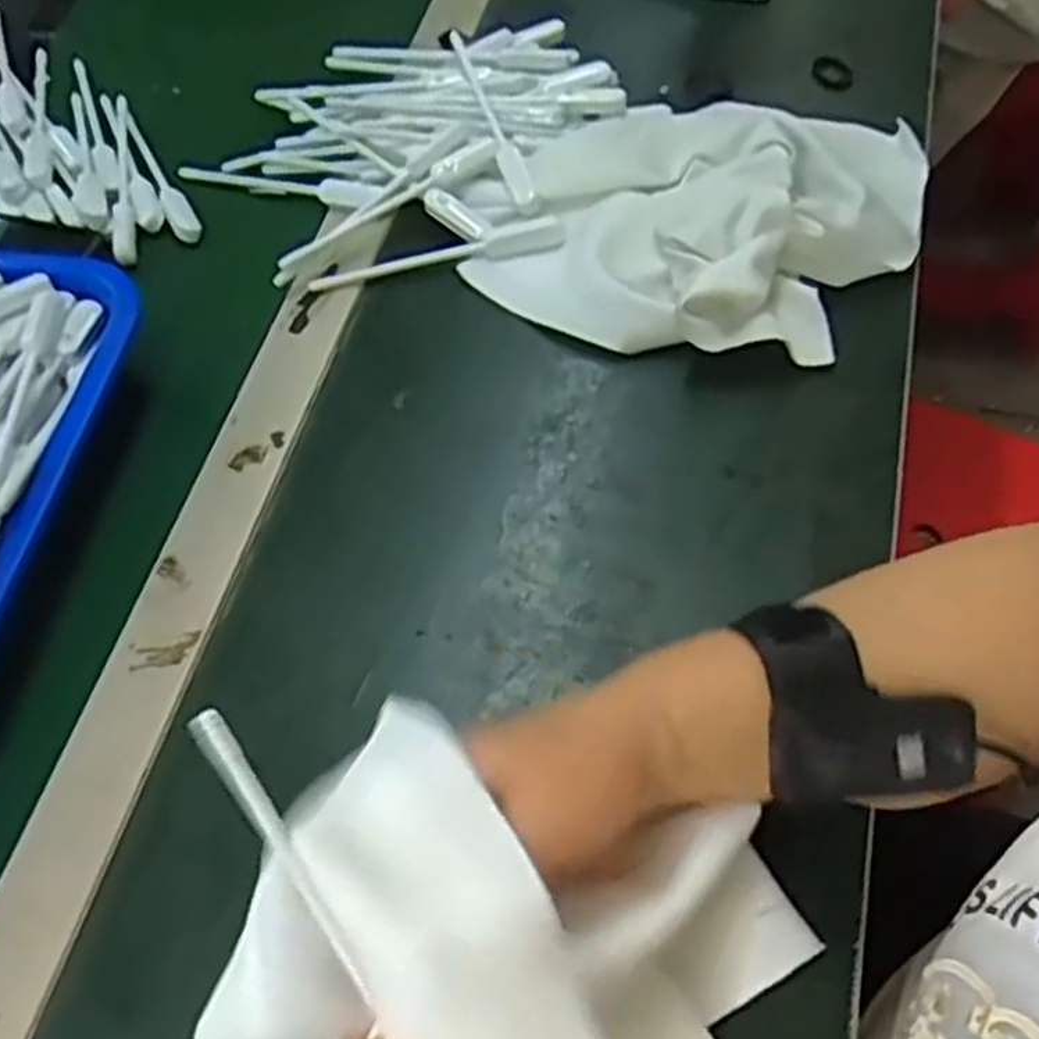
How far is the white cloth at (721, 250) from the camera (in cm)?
51.9
